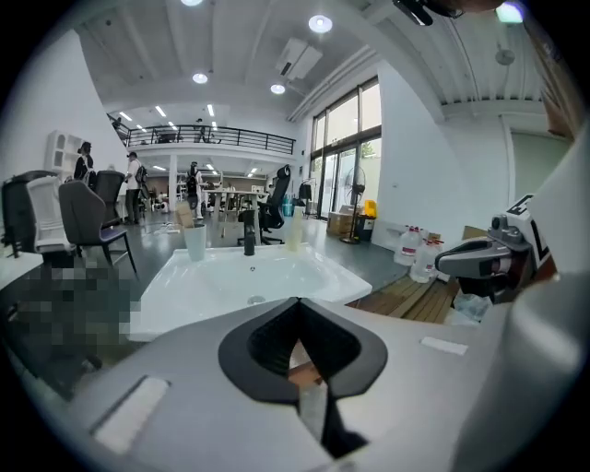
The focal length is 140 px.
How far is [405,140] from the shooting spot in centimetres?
194.4

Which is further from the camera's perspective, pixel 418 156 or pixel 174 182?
pixel 174 182

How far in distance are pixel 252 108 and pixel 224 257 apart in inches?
284.22

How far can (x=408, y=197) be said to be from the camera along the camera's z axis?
82.50 inches

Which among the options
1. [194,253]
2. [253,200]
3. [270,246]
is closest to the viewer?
[194,253]

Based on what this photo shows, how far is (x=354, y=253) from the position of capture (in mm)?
2050

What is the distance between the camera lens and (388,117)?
210.1 cm

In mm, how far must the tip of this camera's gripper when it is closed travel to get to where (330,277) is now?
343

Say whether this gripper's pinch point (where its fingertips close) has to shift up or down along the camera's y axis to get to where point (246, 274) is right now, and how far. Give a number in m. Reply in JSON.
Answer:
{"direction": "down", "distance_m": 0.070}

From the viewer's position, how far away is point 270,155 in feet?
18.036

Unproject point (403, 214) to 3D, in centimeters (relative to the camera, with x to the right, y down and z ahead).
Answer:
(197.7, -37.3, 221.7)

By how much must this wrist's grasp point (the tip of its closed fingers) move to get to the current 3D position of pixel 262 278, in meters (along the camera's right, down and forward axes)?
(-0.110, 0.079, 0.286)

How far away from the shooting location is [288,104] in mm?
5018

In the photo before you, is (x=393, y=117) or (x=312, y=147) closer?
(x=393, y=117)

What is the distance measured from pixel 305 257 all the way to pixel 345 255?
5.113 feet

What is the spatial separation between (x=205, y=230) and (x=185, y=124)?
6916 millimetres

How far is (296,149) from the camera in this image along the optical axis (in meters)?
5.789

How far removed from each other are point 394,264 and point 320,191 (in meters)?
3.742

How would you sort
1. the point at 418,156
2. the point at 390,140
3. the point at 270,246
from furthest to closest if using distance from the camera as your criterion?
the point at 390,140, the point at 418,156, the point at 270,246

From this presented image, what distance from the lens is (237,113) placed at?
4.626 meters

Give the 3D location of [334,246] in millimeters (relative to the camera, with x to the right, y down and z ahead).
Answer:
(632, 207, 2304)

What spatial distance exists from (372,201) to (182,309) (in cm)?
324.3

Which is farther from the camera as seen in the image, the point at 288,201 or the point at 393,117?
the point at 288,201

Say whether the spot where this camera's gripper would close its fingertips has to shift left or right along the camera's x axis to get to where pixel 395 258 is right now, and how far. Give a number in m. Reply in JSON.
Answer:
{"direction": "right", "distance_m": 1.440}

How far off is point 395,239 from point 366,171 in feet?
6.569

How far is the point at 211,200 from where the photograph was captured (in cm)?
439.0

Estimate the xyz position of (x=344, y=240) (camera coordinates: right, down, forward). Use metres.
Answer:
(0.911, 0.111, 2.592)
